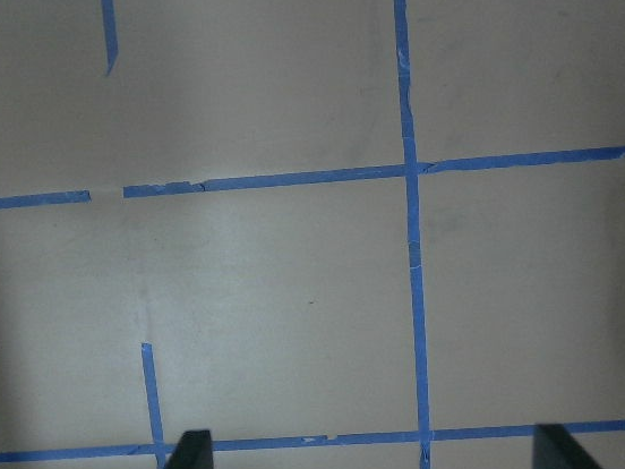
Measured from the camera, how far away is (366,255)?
0.459m

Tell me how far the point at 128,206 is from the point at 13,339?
16.9 cm

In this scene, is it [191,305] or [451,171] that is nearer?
[451,171]

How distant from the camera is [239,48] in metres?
0.448

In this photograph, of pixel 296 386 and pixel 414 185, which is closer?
pixel 414 185

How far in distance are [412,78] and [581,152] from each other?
0.506ft

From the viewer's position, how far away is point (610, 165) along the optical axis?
0.435 metres

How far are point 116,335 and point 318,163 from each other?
242mm

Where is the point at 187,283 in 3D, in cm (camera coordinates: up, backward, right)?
(-4.4, -47.4, -11.2)

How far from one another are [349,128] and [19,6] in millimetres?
298

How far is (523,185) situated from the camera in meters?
0.442

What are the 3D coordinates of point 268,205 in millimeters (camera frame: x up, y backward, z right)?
(25, -461, -38)

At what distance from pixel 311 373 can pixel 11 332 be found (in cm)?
28.0

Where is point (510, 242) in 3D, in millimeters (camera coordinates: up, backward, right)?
(-7, -448, 170)

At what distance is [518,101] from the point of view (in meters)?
0.435

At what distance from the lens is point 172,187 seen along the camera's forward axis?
46.6 centimetres

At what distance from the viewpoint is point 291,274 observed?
46.6 cm

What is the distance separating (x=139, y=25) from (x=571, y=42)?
1.172 ft

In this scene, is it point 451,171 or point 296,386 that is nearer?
point 451,171

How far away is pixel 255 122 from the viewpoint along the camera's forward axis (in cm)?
45.3

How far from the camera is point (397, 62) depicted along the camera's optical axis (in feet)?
1.440
